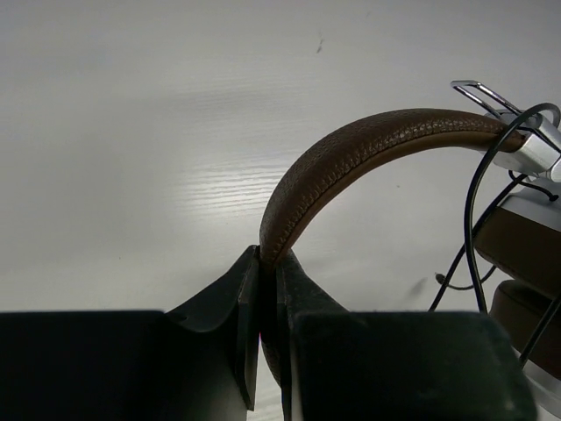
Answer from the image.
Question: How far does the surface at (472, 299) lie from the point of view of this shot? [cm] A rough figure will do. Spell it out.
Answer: thirty-six centimetres

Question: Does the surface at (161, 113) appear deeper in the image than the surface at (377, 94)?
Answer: nope

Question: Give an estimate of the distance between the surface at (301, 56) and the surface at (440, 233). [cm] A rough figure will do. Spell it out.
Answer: twenty-four centimetres

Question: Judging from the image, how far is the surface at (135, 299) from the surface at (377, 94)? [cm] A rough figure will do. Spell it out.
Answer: thirty-one centimetres

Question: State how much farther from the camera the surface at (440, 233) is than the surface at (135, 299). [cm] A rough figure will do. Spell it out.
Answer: nine centimetres

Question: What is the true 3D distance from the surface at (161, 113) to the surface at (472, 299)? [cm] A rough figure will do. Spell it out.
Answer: thirty-six centimetres

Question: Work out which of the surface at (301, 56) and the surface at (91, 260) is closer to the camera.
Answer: the surface at (91, 260)

